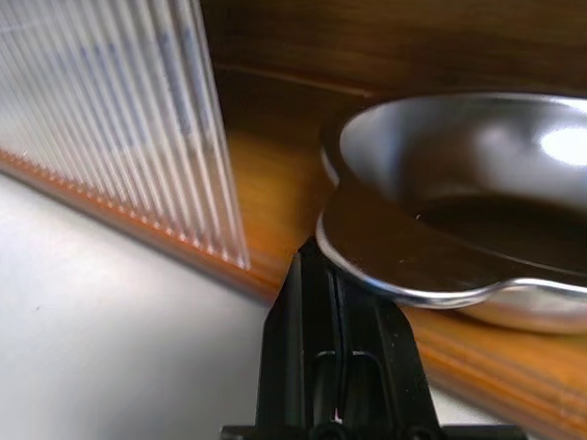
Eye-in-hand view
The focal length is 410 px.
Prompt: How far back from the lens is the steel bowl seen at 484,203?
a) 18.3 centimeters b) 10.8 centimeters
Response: a

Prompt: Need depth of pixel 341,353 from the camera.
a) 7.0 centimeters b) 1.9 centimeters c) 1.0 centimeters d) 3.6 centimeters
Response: a

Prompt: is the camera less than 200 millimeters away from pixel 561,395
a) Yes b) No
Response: a

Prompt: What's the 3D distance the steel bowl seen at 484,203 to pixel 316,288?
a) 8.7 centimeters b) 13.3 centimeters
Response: b

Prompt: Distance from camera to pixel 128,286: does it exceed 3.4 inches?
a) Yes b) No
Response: a

